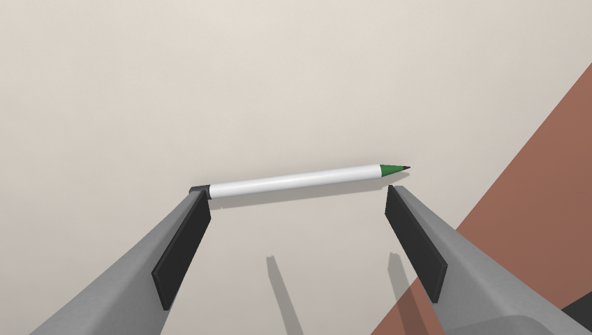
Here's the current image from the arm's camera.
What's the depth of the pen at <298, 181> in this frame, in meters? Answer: The depth is 0.139 meters.
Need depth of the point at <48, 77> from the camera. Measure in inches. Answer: Depth: 4.8 inches.
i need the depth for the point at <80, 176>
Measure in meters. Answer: Roughly 0.145 meters from the viewpoint.
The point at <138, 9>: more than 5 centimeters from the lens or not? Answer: Yes.
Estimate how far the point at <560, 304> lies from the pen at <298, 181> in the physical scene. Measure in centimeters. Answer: Approximately 22.1 centimeters.
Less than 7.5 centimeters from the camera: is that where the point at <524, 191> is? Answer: No.
